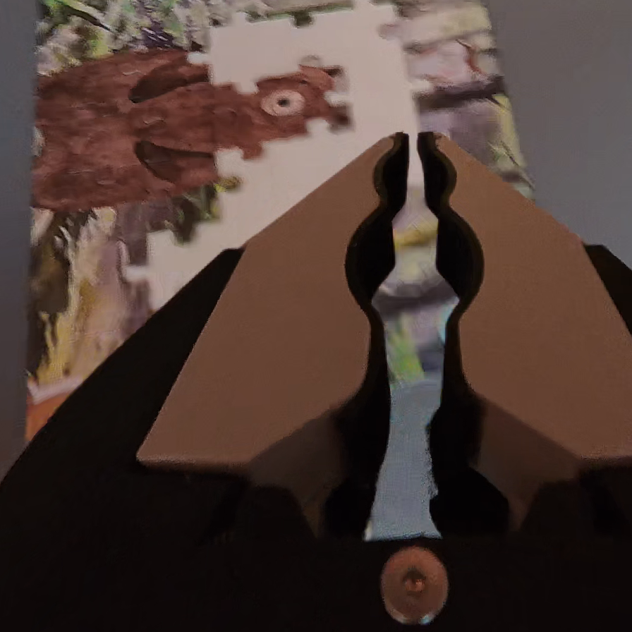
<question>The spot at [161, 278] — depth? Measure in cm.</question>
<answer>Around 25.7 cm.</answer>
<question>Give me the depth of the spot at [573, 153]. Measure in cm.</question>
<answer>Around 23.6 cm.</answer>
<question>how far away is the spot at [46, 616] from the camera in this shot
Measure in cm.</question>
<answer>Around 6.5 cm.</answer>
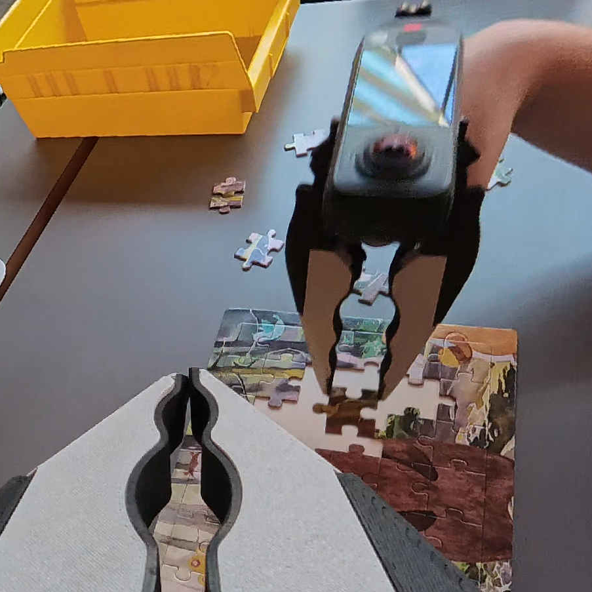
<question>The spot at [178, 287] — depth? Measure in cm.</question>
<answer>Around 47.1 cm.</answer>
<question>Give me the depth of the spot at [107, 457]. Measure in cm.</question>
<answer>Around 9.1 cm.</answer>
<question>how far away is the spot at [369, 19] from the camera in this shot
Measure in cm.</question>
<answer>Around 73.0 cm.</answer>
